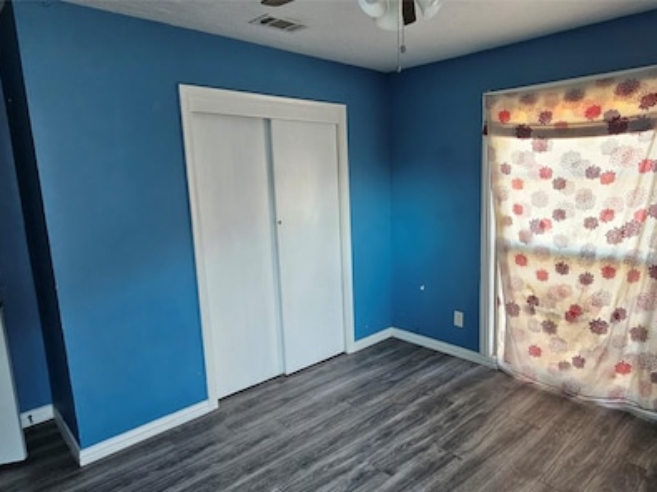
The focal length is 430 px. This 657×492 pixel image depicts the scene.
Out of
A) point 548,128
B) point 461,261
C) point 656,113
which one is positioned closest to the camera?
point 656,113

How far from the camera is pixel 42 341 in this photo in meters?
2.90

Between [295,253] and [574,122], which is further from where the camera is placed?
[295,253]

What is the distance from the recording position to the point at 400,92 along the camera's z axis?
3.52m

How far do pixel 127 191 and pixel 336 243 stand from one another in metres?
1.56

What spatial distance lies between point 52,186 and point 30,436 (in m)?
1.58

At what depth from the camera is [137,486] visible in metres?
2.25

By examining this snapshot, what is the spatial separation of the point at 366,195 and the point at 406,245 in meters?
0.55

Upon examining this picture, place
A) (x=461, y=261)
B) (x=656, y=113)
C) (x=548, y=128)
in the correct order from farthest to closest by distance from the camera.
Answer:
(x=461, y=261)
(x=548, y=128)
(x=656, y=113)

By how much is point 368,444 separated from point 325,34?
2.40 meters

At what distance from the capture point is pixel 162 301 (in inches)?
104

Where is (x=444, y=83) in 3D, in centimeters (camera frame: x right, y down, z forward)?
(90, -123, 316)

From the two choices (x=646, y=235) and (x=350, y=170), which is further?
(x=350, y=170)

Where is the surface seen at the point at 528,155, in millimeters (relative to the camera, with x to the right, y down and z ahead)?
(1326, -597, 2680)

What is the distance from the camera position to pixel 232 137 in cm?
287

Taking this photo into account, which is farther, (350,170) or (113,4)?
(350,170)

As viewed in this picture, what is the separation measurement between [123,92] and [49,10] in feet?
1.41

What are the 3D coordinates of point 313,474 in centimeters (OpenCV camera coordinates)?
(-6, 116, 220)

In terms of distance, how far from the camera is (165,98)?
8.31ft

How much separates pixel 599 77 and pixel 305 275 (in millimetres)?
2347

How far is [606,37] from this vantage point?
7.48 ft

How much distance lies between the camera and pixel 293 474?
2212 mm

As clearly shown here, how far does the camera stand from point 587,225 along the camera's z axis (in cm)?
242
